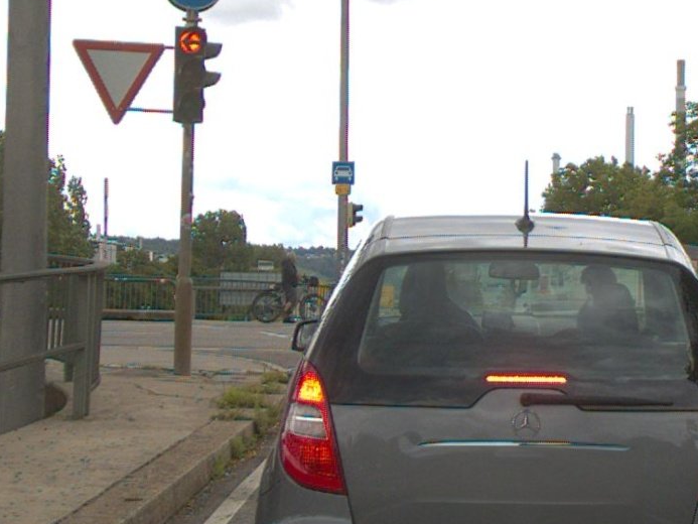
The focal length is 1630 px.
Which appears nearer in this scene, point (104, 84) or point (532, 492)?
point (532, 492)

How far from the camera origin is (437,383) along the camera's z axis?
508 cm

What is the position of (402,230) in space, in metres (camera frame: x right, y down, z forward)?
(0.18, -0.10, 5.53)

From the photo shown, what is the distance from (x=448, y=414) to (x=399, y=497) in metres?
0.28

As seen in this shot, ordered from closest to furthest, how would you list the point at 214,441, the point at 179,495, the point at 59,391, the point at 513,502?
1. the point at 513,502
2. the point at 179,495
3. the point at 214,441
4. the point at 59,391

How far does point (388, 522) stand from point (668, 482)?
34.7 inches

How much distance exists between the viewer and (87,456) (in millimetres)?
9862

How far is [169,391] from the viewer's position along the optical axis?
46.0 ft

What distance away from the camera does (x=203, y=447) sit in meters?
10.3

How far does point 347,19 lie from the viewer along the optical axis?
4660 cm

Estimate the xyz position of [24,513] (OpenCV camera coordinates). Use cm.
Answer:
(-149, 111, 780)

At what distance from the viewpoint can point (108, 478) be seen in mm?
8962

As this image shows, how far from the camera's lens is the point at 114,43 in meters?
15.4

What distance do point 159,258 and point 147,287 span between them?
2.84 m

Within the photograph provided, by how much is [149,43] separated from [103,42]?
412 mm

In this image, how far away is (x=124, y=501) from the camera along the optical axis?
8.24 metres

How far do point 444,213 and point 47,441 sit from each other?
4.91 m

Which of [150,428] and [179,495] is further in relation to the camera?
[150,428]

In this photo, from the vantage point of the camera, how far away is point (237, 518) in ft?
28.9

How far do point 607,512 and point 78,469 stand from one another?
193 inches

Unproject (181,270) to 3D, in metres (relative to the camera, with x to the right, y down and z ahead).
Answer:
(-3.89, 0.18, 39.03)

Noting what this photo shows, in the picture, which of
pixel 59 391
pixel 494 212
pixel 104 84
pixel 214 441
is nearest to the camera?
pixel 494 212

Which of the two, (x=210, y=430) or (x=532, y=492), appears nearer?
(x=532, y=492)
